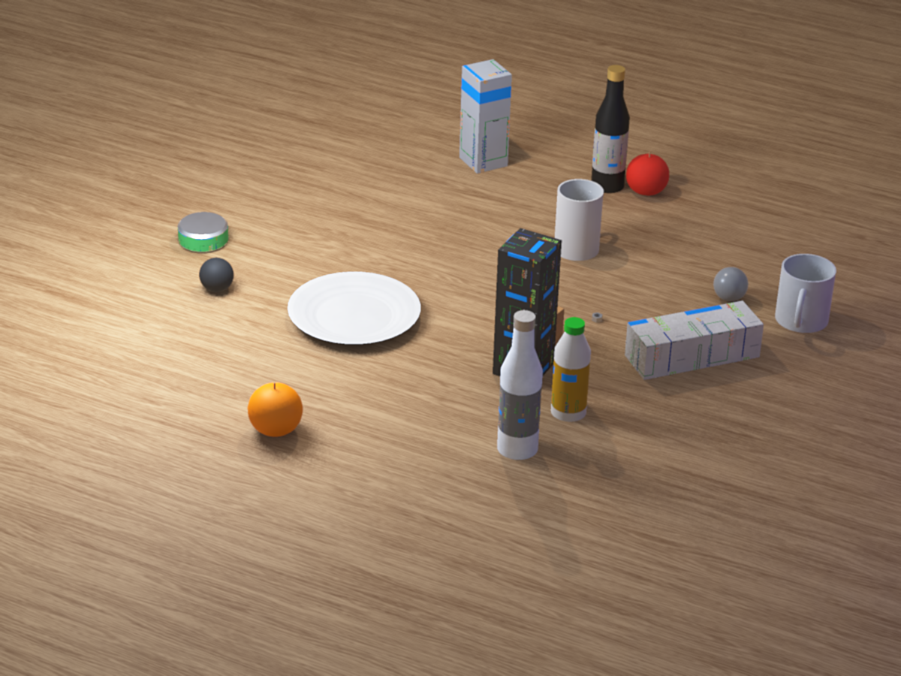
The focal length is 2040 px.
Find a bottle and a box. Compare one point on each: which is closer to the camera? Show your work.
Bottle: at (611, 134), depth ≈ 357.5 cm
Box: at (528, 291), depth ≈ 304.5 cm
Comparison: 304.5 < 357.5
Answer: box
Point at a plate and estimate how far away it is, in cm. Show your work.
Position in the image: (354, 307)
Opposite edges: (287, 307), (420, 307)
Apparent size = 420 − 287 = 133 px
Physical size ≈ 21.2 cm
Depth = focal length × physical size / apparent size = 2040 × 21.2 / 133 = 325.2 cm
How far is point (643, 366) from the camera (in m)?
3.147
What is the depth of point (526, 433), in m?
2.954
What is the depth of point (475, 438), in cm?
302.0
